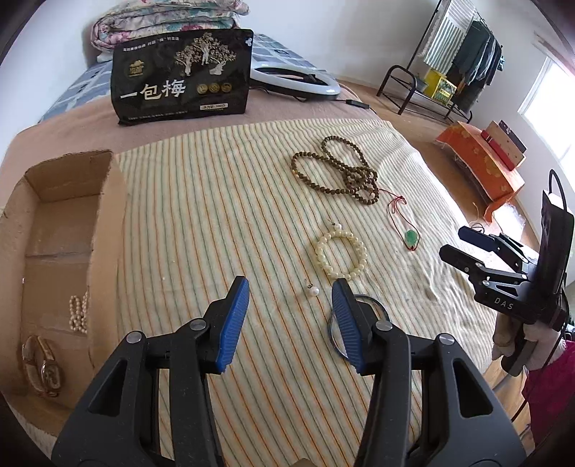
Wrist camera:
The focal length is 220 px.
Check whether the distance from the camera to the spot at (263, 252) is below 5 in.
No
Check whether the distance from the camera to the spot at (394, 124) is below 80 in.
Yes
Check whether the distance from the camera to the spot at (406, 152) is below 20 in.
Yes
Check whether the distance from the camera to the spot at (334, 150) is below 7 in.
No
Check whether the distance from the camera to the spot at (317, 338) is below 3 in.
No
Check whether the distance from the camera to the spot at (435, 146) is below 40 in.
No
